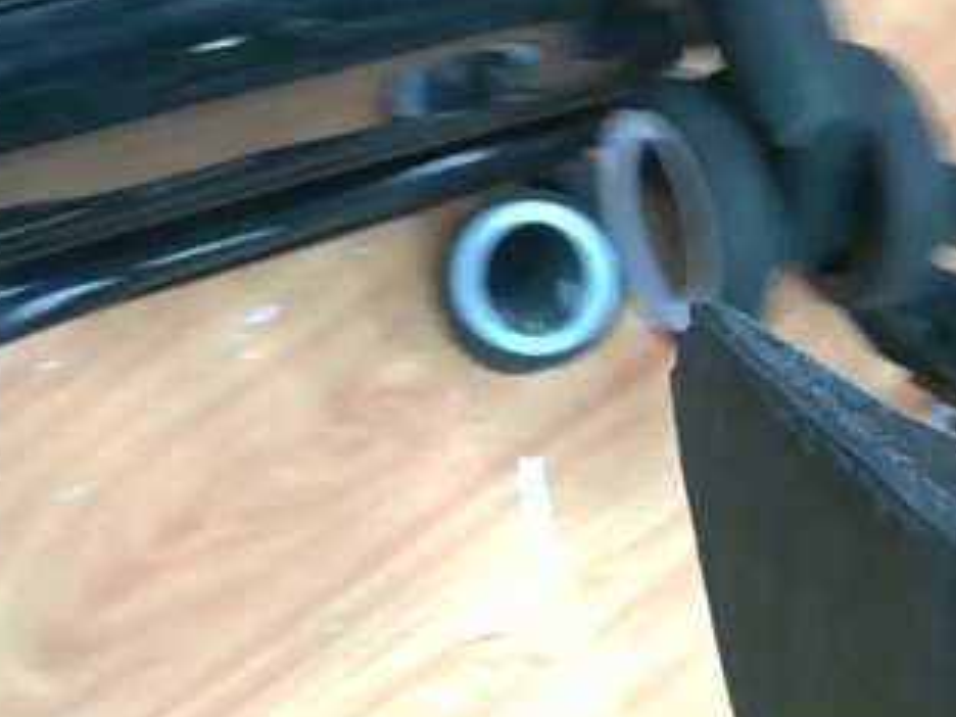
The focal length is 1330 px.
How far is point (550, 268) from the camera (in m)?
0.394
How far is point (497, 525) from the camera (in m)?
0.422
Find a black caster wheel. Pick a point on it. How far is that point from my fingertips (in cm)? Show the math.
Where the fingertips would meet: pixel (330, 332), depth ≈ 14.9 cm
Black caster wheel: pixel (531, 255), depth ≈ 39.6 cm
Ahead = object depth - fingertip depth = 39.6 - 14.9 = 24.7 cm
Right of the fingertips ≈ 5.8 cm
Down from the fingertips ≈ 0.6 cm
Distance = √(ahead² + right² + down²) = √(24.7² + 5.8² + 0.6²) = 25.4 cm
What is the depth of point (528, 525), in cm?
42.3
